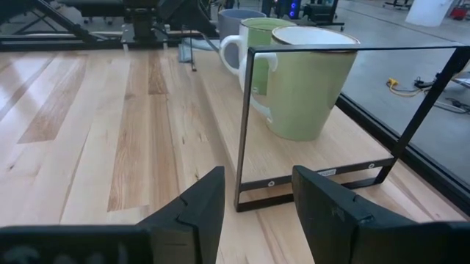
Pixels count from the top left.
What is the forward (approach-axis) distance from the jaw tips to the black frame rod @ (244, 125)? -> To be level with the black frame rod @ (244, 125), the gripper must still advance 10 cm.
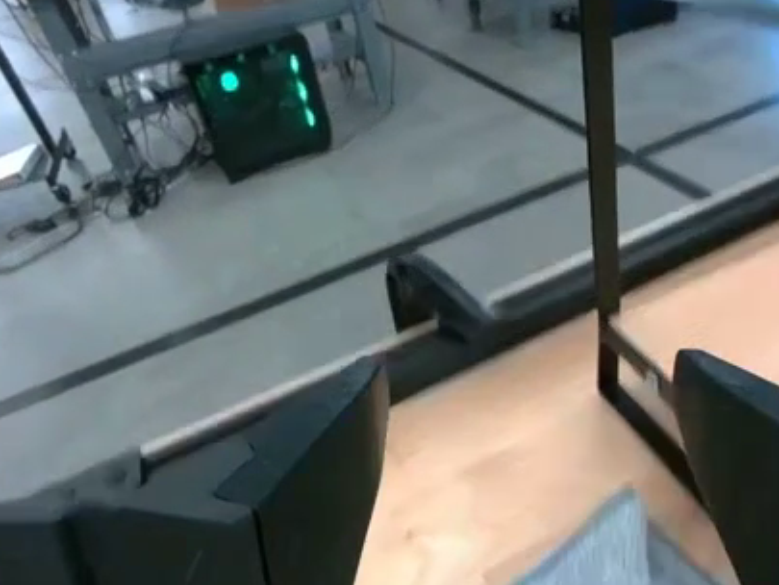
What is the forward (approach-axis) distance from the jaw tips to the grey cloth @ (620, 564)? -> To be level with the grey cloth @ (620, 564), the gripper must still advance 5 cm.
